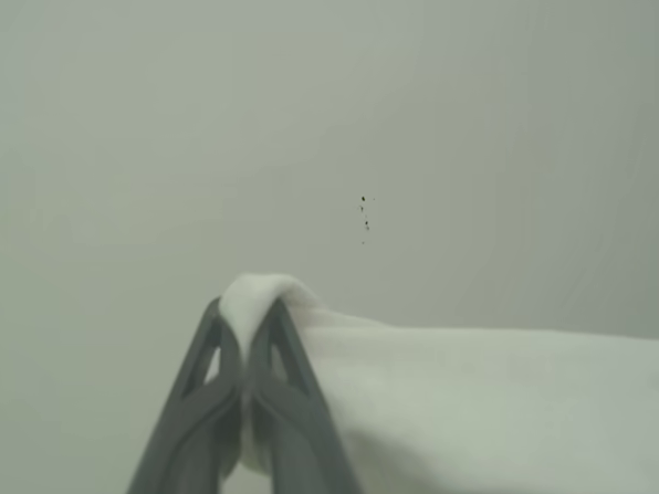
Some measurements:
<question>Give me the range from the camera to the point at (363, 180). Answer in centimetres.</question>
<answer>57 cm</answer>
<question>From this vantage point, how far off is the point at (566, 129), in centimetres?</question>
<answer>61 cm</answer>
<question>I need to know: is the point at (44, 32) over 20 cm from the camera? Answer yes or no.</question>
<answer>yes</answer>
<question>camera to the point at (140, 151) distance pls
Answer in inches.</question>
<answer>21 in</answer>
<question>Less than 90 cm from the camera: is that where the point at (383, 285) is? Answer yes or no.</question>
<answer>yes</answer>
